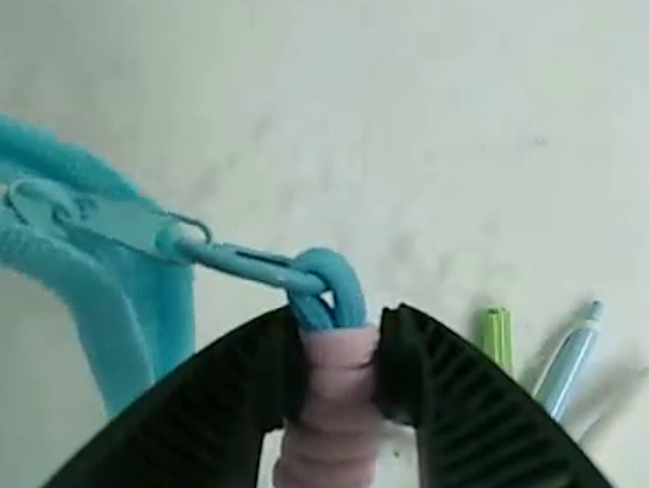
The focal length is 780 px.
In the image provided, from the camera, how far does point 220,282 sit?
308 millimetres

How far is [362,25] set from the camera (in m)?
0.33

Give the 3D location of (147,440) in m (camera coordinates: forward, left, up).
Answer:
(0.103, 0.022, -0.025)

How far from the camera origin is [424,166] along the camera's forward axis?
325 mm

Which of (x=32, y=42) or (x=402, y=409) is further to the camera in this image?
(x=32, y=42)

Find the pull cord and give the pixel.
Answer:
(329, 407)

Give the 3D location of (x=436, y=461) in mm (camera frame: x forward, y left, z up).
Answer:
(99, -14, -28)

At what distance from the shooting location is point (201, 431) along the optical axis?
0.10 m

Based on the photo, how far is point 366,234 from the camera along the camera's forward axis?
12.52 inches

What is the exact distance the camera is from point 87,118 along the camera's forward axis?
31.1cm

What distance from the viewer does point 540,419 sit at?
10.4cm

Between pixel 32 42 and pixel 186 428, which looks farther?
pixel 32 42

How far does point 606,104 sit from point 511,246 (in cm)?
8.1

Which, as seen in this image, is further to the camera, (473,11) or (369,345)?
(473,11)

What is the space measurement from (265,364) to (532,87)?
0.25 m

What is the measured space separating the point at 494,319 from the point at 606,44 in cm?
13.9

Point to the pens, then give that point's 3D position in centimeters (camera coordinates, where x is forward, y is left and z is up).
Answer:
(565,360), at (31.9, -10.0, -4.8)

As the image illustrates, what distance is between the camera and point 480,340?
0.32 m

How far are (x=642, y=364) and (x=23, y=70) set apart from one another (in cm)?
27.9
